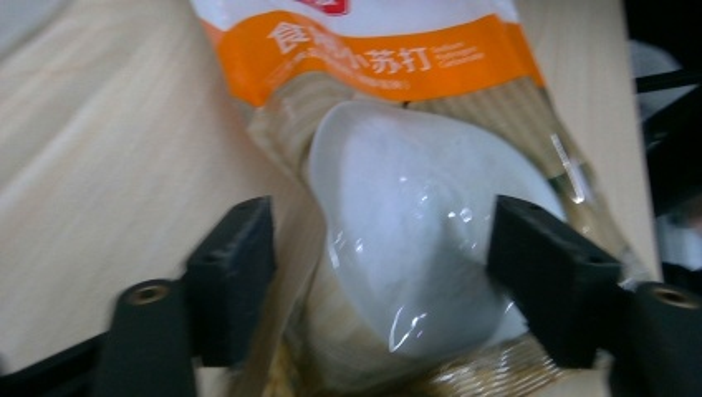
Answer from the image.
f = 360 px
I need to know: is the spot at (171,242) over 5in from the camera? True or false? False.
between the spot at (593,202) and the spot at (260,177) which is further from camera The spot at (593,202).
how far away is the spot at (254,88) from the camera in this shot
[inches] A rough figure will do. Around 4in.
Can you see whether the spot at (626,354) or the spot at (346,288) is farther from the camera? The spot at (346,288).
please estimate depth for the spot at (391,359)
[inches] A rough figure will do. Around 3in.
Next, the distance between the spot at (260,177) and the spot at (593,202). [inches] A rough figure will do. Around 6in.
